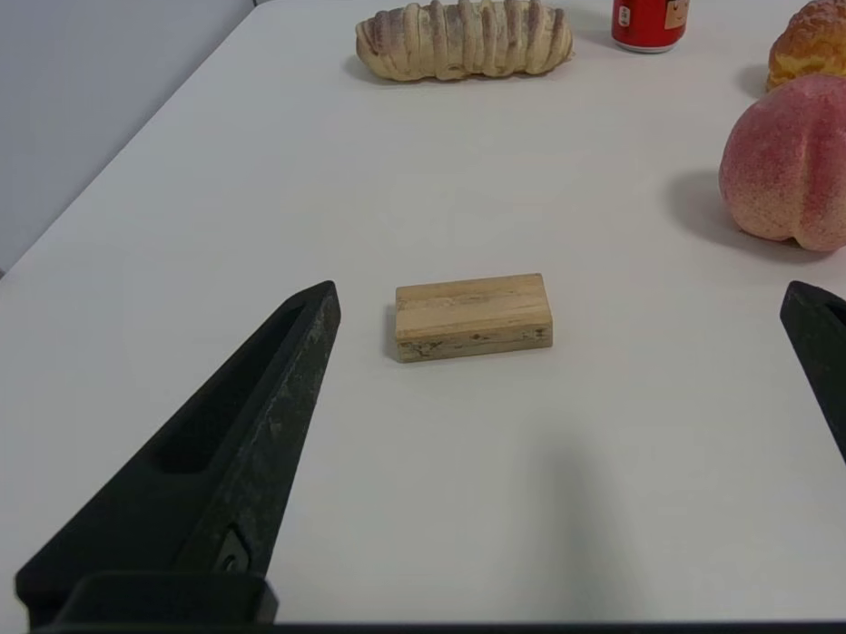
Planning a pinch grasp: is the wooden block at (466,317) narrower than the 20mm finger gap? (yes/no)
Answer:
No
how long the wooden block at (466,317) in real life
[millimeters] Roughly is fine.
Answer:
60
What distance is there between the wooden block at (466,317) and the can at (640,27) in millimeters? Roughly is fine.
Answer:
315
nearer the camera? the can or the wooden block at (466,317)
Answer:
wooden block
